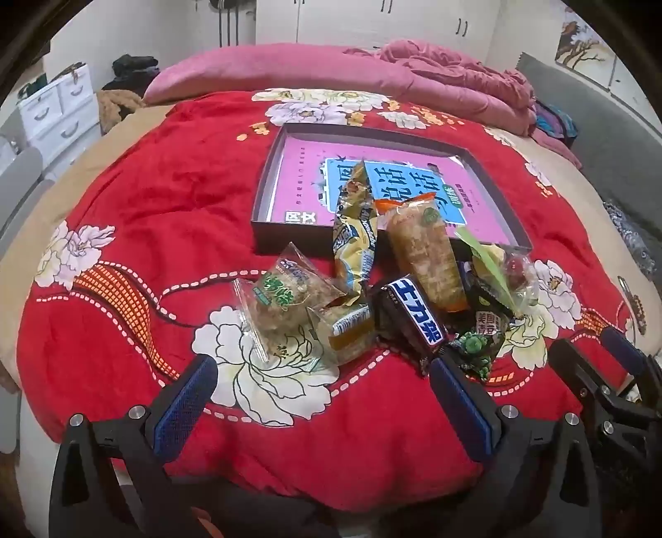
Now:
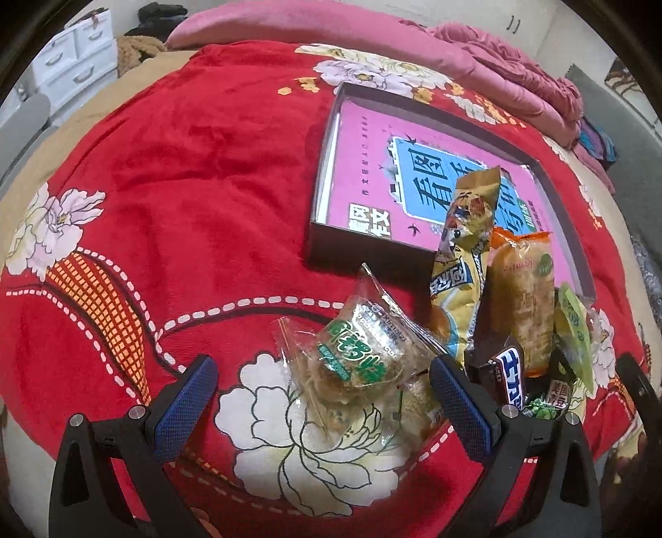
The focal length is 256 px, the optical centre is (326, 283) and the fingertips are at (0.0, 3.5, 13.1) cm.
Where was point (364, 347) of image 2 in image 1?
[279, 284]
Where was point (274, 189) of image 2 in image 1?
[233, 209]
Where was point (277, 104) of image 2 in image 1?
[236, 148]
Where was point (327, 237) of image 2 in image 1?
[265, 230]
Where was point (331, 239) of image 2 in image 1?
[268, 231]
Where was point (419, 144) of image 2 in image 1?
[348, 160]
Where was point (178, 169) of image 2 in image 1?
[168, 205]
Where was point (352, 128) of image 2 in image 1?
[292, 158]
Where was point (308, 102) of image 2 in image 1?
[259, 143]
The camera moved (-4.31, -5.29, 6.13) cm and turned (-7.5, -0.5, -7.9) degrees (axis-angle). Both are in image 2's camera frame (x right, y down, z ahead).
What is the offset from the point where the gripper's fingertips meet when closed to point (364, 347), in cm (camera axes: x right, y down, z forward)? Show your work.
Same point in image 1: (279, 284)
Lens distortion: small
Corrected for the turn = (279, 284) rotated by (7.5, 0.5, 7.9) degrees = (283, 244)
Disparity in y = 244 − 347 = -103 px
Pixels from centre = 244 − 283 = -39 px
Depth = (focal length × move down − pixels from centre × move ahead) ÷ disparity = (256 × (-5.29) − (-39) × 6.13) ÷ (-103) = (-1354.24 − (-239.07)) ÷ (-103) = -1115.17 ÷ (-103) = 10.8 cm
Right of the camera = (x − centre x) × depth ÷ focal length = (364 − 326) × 10.8 ÷ 256 = 1.6 cm
Down from the camera = (y − centre y) × depth ÷ focal length = (347 − 283) × 10.8 ÷ 256 = 2.7 cm
From the fingertips = (right, down, depth) − fingertips = (1.6, 2.7, 10.8) − (0.0, 3.5, 13.1) = (1.6, -0.8, -2.3) cm
Would closing now pinch that exact spot? maybe
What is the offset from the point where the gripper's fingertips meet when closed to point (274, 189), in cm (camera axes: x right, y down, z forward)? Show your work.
Same point in image 1: (233, 209)
Lens distortion: too large to triangulate
Estimated depth ≈ 17.6 cm
Right of the camera ≈ -3.8 cm
Down from the camera ≈ -6.9 cm
From the fingertips = (right, down, depth) − fingertips = (-3.8, -6.9, 17.6) − (0.0, 3.5, 13.1) = (-3.8, -10.4, 4.5) cm
Would closing now pinch that exact spot? no
